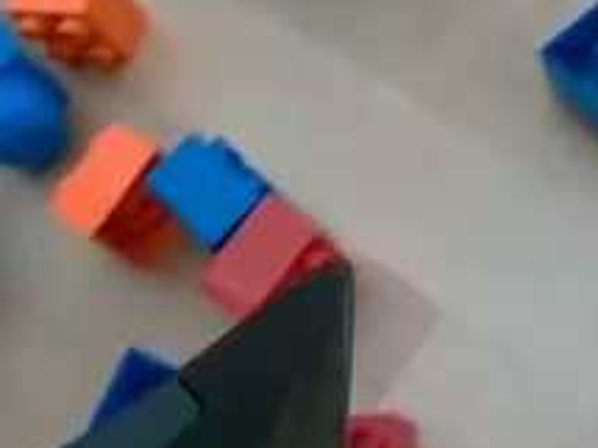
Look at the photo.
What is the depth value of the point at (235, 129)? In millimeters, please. 293 millimeters.
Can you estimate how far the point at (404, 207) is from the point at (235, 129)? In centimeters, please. 6.5 centimeters.
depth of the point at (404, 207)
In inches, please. 10.4 inches.
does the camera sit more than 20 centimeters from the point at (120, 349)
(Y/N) Y.
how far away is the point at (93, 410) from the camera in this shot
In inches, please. 10.8 inches.
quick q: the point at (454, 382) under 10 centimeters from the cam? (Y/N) N.
